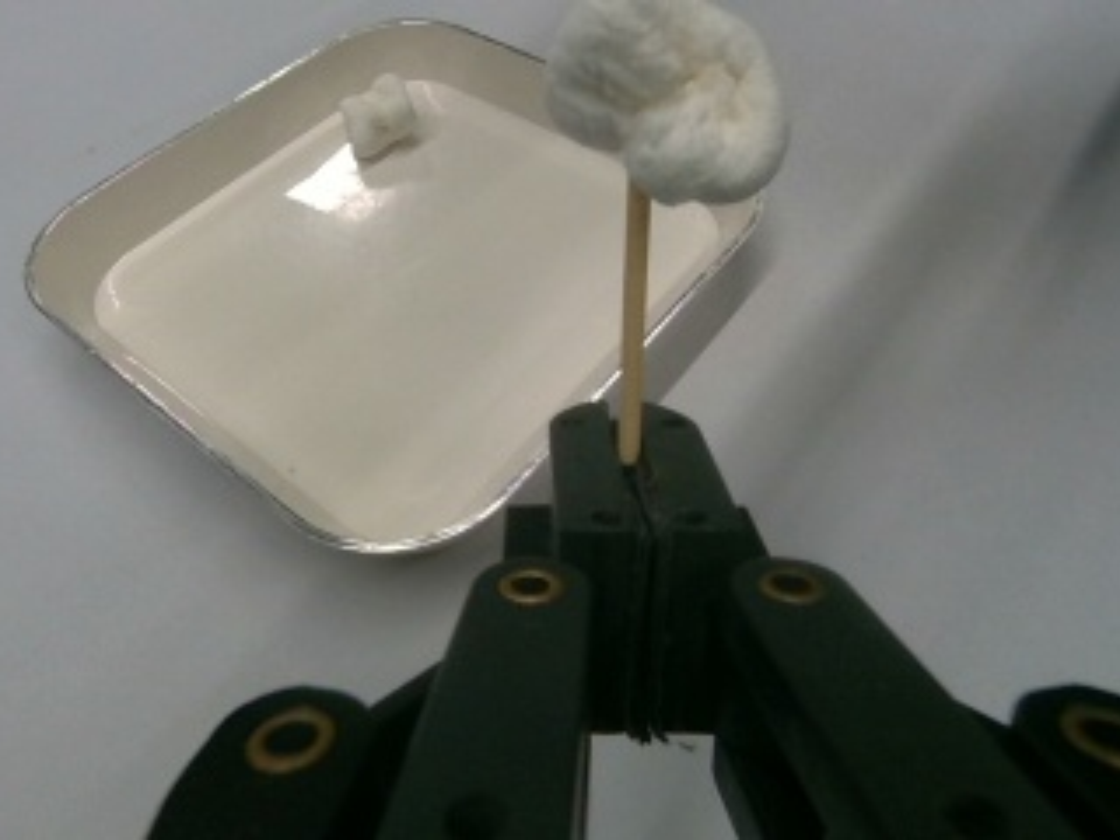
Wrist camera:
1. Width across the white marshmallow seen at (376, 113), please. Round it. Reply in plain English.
It measures about 0.02 m.
